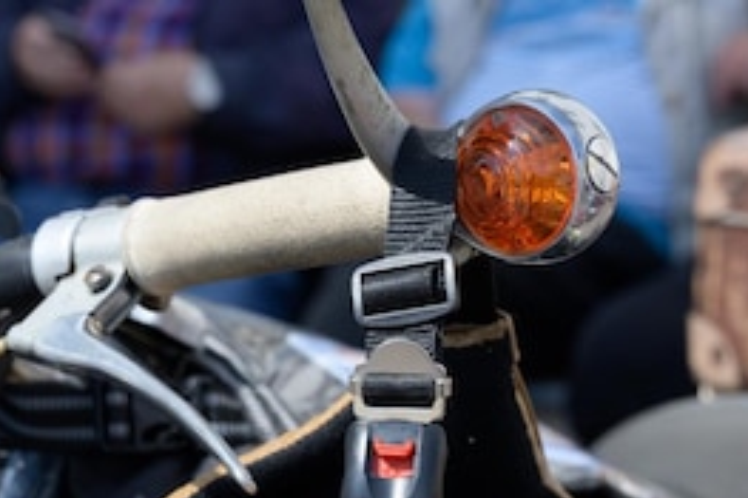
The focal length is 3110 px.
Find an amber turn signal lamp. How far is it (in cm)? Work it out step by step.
Pixel: (536, 177)
Edges: (507, 257), (561, 95)
Apparent span = √((561 - 507)² + (257 - 95)²) = 171 px
Actual span ≈ 5.6 cm
Depth = focal length × actual span / apparent span = 3110 × 5.6 / 171 = 101.8 cm
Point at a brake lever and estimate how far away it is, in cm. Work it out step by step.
Pixel: (100, 357)
Edges: (46, 294), (254, 479)
Apparent span = √((254 - 46)² + (479 - 294)²) = 278 px
Actual span ≈ 10.1 cm
Depth = focal length × actual span / apparent span = 3110 × 10.1 / 278 = 113.0 cm
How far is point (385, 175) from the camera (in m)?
1.041
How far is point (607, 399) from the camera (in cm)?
207.2
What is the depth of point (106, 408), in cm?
125.5
